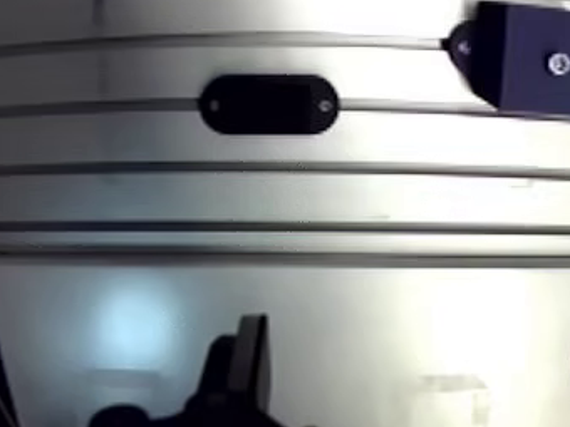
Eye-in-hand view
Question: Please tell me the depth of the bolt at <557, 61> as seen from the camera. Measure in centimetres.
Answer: 39.9 cm

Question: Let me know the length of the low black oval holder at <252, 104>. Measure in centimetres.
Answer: 10.5 cm

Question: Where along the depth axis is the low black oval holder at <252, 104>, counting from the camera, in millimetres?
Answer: 459 mm

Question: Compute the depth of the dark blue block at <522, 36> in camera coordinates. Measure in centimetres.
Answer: 39.5 cm

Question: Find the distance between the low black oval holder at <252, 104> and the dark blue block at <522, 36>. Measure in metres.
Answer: 0.198 m

